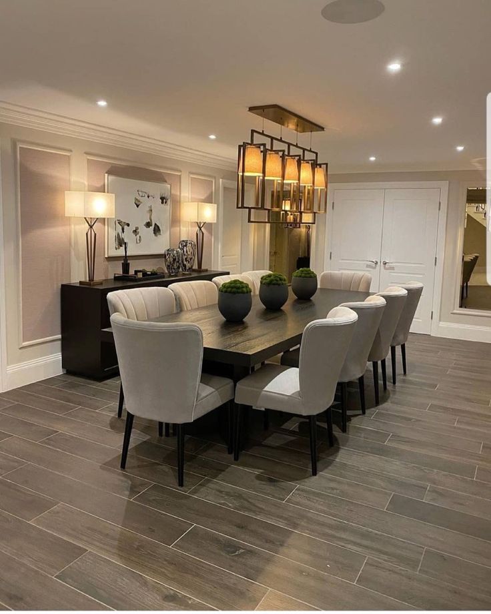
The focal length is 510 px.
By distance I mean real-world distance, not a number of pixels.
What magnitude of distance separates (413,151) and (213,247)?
2841mm

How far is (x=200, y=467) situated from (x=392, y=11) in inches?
99.4

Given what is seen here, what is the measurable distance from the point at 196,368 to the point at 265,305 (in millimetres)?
1524

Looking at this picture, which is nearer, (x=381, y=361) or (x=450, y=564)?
(x=450, y=564)

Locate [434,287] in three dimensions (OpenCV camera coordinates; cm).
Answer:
(266, -28, 712)

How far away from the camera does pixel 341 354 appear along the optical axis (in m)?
2.94

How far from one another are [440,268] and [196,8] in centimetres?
575

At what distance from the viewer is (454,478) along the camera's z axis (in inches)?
117

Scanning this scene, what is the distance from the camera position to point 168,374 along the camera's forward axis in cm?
262

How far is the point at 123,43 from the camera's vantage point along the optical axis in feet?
8.49

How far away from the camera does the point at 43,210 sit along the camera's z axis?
447 cm

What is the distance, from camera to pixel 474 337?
6.88 m

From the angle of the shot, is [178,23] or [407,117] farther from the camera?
[407,117]

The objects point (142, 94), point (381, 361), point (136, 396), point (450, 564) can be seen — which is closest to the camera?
point (450, 564)

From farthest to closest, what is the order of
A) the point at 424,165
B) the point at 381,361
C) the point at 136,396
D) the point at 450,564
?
the point at 424,165 > the point at 381,361 > the point at 136,396 > the point at 450,564

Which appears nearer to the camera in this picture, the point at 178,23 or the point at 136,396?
the point at 178,23

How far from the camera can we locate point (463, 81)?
3.08 metres

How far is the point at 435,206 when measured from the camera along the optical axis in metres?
6.98

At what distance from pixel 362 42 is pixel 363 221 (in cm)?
514

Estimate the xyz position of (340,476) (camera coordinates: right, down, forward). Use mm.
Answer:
(551, 984, 2934)

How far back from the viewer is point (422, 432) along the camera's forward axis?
3.64m

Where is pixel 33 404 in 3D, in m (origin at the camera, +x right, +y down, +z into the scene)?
(-1.67, 0.77, 3.99)

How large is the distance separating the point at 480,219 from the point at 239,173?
166 inches
